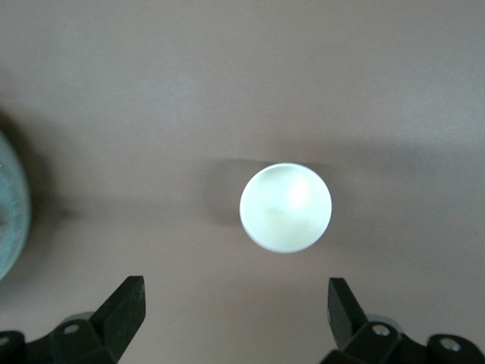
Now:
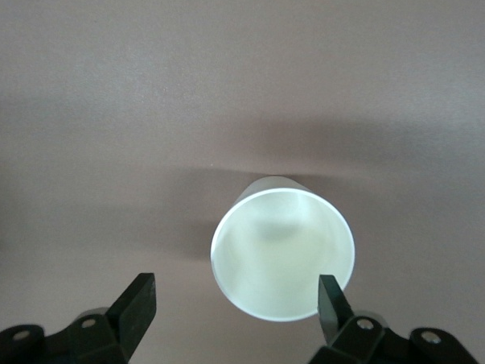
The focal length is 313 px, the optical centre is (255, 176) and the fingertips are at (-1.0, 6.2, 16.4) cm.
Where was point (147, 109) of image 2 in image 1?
[191, 116]
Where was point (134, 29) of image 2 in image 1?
[183, 62]
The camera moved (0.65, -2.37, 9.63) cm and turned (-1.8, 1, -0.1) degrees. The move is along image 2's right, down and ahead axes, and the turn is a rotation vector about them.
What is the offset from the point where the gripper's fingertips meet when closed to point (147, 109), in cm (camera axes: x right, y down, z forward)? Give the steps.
Match in image 1: (191, 116)
Lens distortion: small
With the camera's turn undone = (191, 116) rotated by (1.8, -1, 0.1) degrees = (185, 105)
Disparity in x = 185 − 147 = 38 px
Pixels from centre = 185 − 255 = -70 px
Depth = (focal length × move right − pixels from centre × move ahead) / disparity = (313 × 0.65 − (-70) × 9.63) / 38 = (203.45 − (-674.1)) / 38 = 877.55 / 38 = 23.1 cm
Right of the camera = (x − centre x) × depth / focal length = (147 − 255) × 23.1 / 313 = -8.0 cm
Down from the camera = (y − centre y) × depth / focal length = (109 − 176) × 23.1 / 313 = -4.9 cm
Offset = (right, down, depth) − fingertips = (-8.0, -4.9, 23.1) − (-1.0, 6.2, 16.4) = (-7.0, -11.1, 6.7) cm
If I closed now, would that point be between the fingertips? no
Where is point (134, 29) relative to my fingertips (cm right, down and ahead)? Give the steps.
Match in image 1: (183, 62)
Lens distortion: small
With the camera's turn undone = (183, 62) rotated by (1.8, -1, 0.1) degrees = (177, 50)
Disparity in x = 177 − 134 = 43 px
Pixels from centre = 177 − 255 = -78 px
Depth = (focal length × move right − pixels from centre × move ahead) / disparity = (313 × 0.65 − (-78) × 9.63) / 43 = (203.45 − (-751.14)) / 43 = 954.59 / 43 = 22.2 cm
Right of the camera ≈ -8.7 cm
Down from the camera ≈ -10.6 cm
Offset = (right, down, depth) − fingertips = (-8.7, -10.6, 22.2) − (-1.0, 6.2, 16.4) = (-7.7, -16.8, 5.8) cm
If I closed now, would that point be between the fingertips? no
